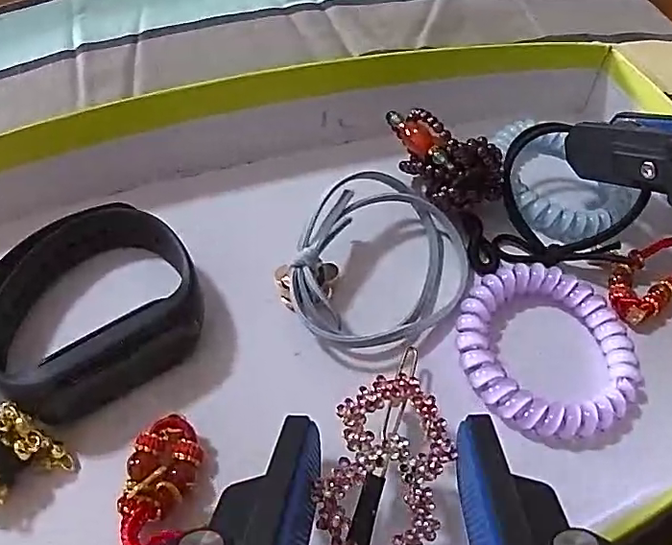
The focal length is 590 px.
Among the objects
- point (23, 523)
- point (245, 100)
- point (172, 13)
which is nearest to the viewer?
point (23, 523)

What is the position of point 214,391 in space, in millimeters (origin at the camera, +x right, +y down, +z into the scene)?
(-30, 29, 142)

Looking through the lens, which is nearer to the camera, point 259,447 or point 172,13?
point 259,447

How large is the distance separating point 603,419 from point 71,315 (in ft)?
0.48

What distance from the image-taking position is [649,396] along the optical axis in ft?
0.49

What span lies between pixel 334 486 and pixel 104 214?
0.313ft

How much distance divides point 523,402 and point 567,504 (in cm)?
2.9

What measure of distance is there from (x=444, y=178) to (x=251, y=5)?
0.494 feet

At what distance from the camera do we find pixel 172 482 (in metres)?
0.12

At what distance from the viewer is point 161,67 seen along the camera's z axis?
8.88 inches

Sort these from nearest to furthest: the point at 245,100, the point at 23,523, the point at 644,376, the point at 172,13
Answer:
the point at 23,523 → the point at 644,376 → the point at 245,100 → the point at 172,13

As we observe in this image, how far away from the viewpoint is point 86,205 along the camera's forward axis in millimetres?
175

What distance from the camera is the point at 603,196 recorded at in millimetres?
192

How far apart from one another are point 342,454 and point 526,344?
2.37 inches

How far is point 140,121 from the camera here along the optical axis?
0.551 feet

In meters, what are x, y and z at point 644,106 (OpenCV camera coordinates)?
(0.117, -0.065, 0.198)

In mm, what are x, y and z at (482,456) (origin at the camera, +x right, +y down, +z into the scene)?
(27, 34, 102)

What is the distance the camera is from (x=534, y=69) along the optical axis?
8.04 inches

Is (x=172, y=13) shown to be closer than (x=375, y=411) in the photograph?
No

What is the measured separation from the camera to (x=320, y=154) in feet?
0.63

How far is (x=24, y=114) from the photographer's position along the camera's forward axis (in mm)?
205

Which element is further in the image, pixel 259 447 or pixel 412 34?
pixel 412 34
